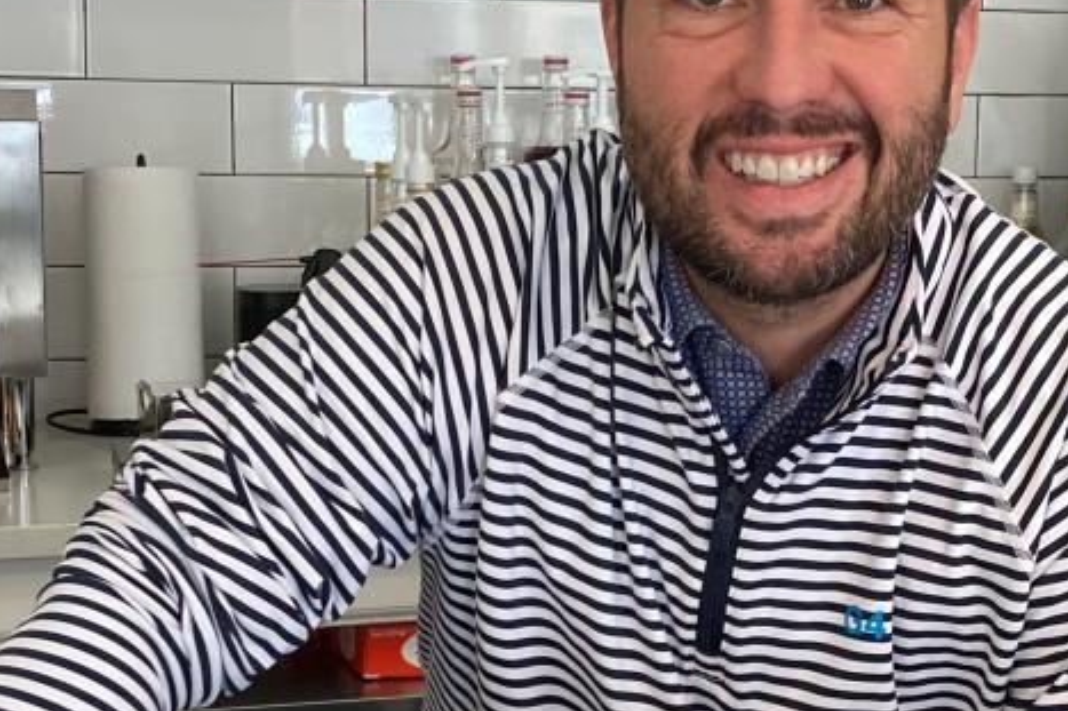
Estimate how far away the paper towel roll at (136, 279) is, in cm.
260.4
